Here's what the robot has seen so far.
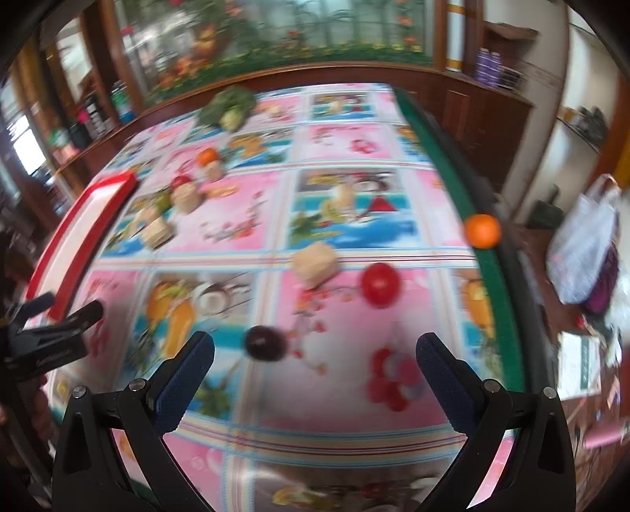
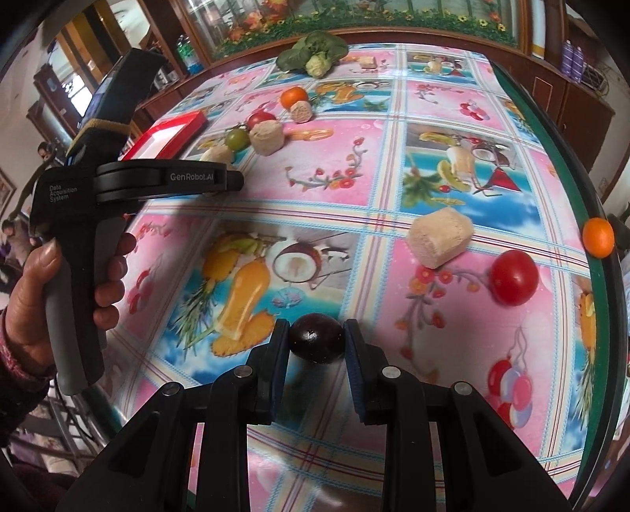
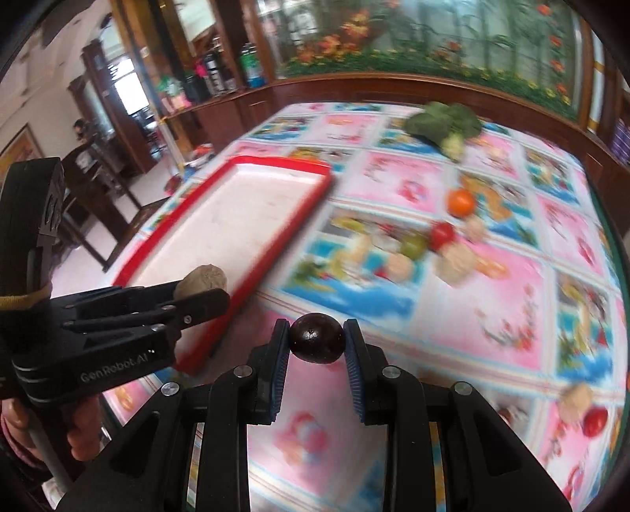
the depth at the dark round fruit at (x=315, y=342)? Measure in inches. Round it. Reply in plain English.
I'd estimate 4 inches.
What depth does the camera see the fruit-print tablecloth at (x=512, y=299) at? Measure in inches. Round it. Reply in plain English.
That's 7 inches.
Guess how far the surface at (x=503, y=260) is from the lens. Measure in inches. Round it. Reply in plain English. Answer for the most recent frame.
Its depth is about 8 inches.
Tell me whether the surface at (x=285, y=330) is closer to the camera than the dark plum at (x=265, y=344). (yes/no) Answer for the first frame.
No.
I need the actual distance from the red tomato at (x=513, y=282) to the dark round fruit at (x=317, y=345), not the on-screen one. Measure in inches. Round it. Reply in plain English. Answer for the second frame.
4 inches
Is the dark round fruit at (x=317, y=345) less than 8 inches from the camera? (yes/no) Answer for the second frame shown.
Yes.
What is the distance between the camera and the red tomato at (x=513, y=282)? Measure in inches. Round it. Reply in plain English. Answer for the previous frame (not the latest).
The camera is 4 inches from the red tomato at (x=513, y=282).
